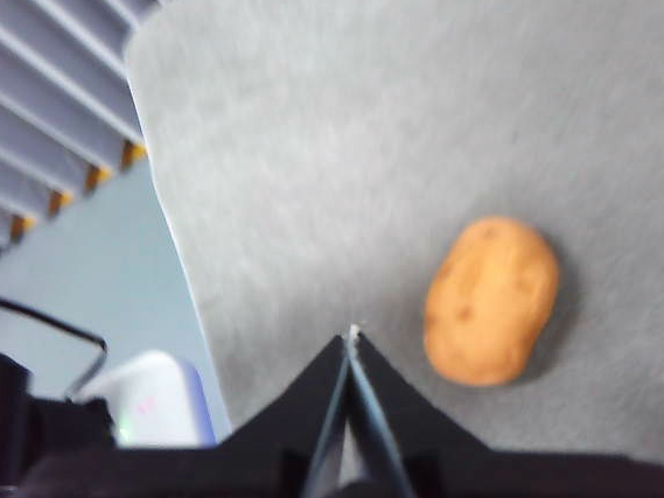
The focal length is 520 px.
(1) Which is farther away in this picture, point (476, 0) or point (166, 495)?
Solution: Point (476, 0) lies farther out.
(2) Now determine: point (83, 441) or point (503, 267), which is farther from the camera?
Solution: Point (83, 441), by depth.
(3) Which of point (346, 395) and point (463, 62) is the camera farther from?
Solution: That's point (463, 62).
(4) From the camera, how far is point (102, 22) (m)?
Solution: Looks like 1.161 m.
(5) Straight-line distance, point (102, 22) to point (346, 395) (m)?
Solution: ~1.272 m
